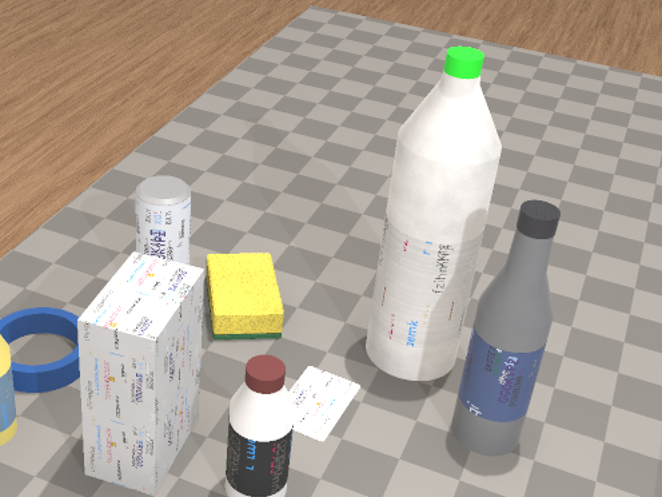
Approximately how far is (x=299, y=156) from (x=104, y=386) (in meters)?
0.613

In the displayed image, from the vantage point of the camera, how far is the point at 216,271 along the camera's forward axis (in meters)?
0.997

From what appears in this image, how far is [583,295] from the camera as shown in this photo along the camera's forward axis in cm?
108.8

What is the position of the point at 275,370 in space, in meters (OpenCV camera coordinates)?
(-0.042, 0.091, 0.736)

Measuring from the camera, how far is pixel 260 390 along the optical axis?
73.0 cm

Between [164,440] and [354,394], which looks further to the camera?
[354,394]

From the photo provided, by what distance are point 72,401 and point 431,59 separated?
3.135ft

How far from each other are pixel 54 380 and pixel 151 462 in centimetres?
15.7

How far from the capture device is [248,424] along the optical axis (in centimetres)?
73.8

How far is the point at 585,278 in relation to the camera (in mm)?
1116

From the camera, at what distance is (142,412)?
0.739 m

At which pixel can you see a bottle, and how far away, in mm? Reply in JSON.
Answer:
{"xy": [259, 436], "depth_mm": 742}

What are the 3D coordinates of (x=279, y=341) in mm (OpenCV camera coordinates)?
(-51, 91, 967)

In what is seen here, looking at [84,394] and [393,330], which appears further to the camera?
[393,330]

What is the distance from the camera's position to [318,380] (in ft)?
3.032

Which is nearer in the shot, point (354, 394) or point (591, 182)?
point (354, 394)

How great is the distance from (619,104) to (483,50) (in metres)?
0.256

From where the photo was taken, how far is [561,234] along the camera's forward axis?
1.191 metres
